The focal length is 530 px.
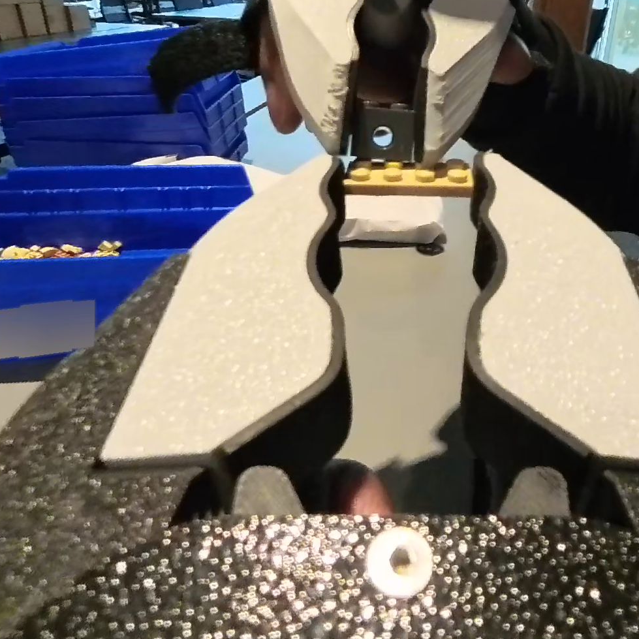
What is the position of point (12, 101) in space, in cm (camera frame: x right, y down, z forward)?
(-41.4, -31.3, 75.8)

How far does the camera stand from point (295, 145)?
1.034 meters

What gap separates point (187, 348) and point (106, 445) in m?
0.015

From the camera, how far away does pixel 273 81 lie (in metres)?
0.169

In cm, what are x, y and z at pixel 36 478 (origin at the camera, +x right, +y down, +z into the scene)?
(-3.0, 1.6, 7.1)

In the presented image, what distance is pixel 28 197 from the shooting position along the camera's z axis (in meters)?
0.619

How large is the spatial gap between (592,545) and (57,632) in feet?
0.157

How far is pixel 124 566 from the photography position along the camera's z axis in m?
0.059

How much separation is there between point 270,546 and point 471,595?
0.019 metres

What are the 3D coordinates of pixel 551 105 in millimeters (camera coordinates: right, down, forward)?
(148, -137, 294)

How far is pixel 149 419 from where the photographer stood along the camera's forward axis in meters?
0.074

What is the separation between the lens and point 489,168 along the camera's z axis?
0.107 m

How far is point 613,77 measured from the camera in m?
0.327

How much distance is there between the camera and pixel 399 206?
0.648 meters

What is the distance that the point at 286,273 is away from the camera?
9.1cm

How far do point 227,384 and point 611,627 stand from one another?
5.0cm
